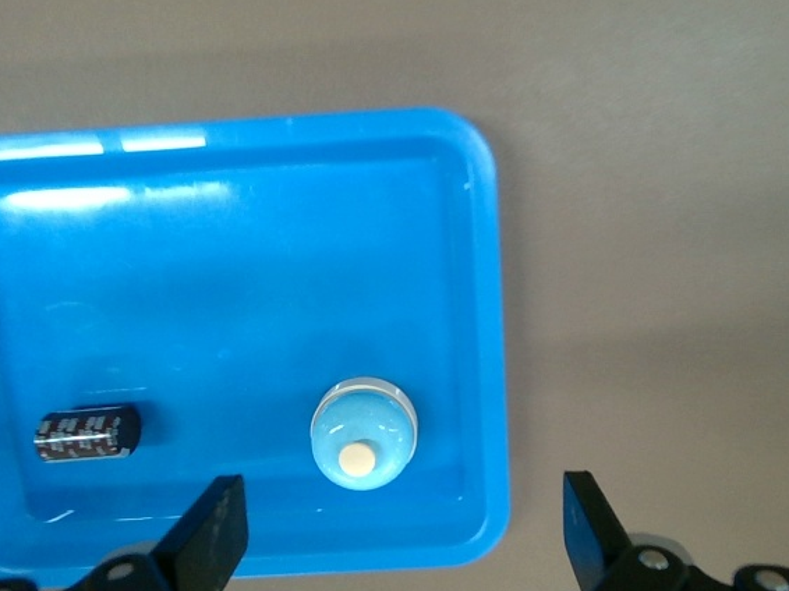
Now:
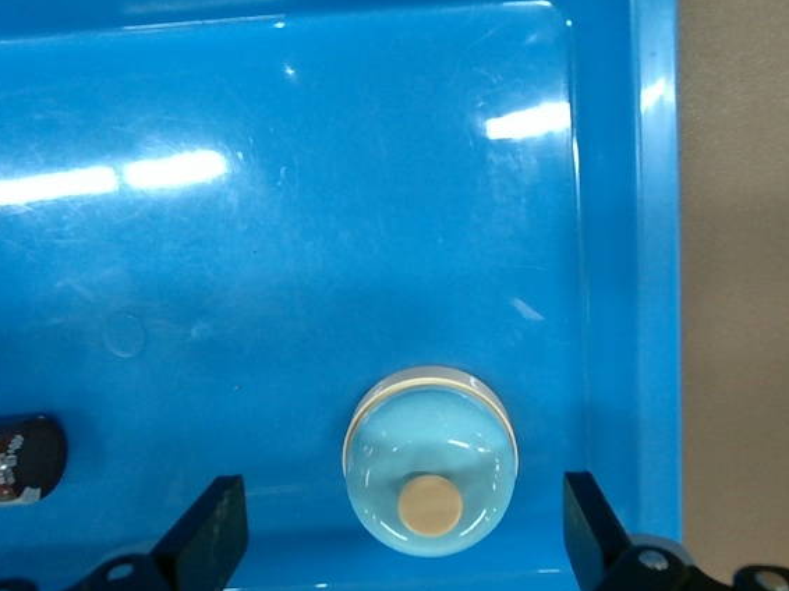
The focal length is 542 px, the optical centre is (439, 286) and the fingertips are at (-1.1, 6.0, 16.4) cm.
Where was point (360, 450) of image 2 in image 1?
[319, 428]
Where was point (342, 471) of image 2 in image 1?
[310, 440]
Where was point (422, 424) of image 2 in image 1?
[354, 412]
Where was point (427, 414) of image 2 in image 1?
[358, 407]
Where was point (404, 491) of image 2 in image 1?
[343, 451]
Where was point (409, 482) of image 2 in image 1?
[345, 446]
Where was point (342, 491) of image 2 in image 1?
[311, 453]
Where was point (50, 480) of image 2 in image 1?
[133, 443]
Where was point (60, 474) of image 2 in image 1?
[138, 439]
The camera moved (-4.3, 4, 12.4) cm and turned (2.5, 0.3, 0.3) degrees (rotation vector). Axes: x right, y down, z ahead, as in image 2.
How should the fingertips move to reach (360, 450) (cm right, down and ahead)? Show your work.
In image 1: (319, 428)
Lens distortion: small
Without the rotation = (319, 428) rotated by (-2.5, -0.3, -0.3) degrees = (315, 454)
Disparity in x = 315 - 360 = -45 px
Pixels from centre = 315 - 439 = -124 px
Depth = (focal length * move right - pixels from centre * move ahead) / disparity = (542 * (-4.3) - (-124) * 12.4) / (-45) = (-2330.6 - (-1537.6)) / (-45) = -793 / (-45) = 17.6 cm
Right of the camera = (x - centre x) * depth / focal length = (360 - 439) * 17.6 / 542 = -2.6 cm
Down from the camera = (y - centre y) * depth / focal length = (450 - 286) * 17.6 / 542 = 5.3 cm
From the fingertips = (right, down, depth) - fingertips = (-2.6, 5.3, 17.6) - (-1.1, 6.0, 16.4) = (-1.5, -0.7, 1.2) cm
Between the fingers? maybe
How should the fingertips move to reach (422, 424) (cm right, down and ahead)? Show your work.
In image 1: (354, 412)
Lens distortion: small
Without the rotation = (354, 412) rotated by (-2.5, -0.3, -0.3) degrees = (351, 438)
Disparity in x = 351 - 422 = -71 px
Pixels from centre = 351 - 439 = -88 px
Depth = (focal length * move right - pixels from centre * move ahead) / disparity = (542 * (-4.3) - (-88) * 12.4) / (-71) = (-2330.6 - (-1091.2)) / (-71) = -1239.4 / (-71) = 17.5 cm
Right of the camera = (x - centre x) * depth / focal length = (422 - 439) * 17.5 / 542 = -0.5 cm
Down from the camera = (y - centre y) * depth / focal length = (424 - 286) * 17.5 / 542 = 4.5 cm
From the fingertips = (right, down, depth) - fingertips = (-0.5, 4.5, 17.5) - (-1.1, 6.0, 16.4) = (0.6, -1.5, 1.1) cm
Between the fingers? maybe
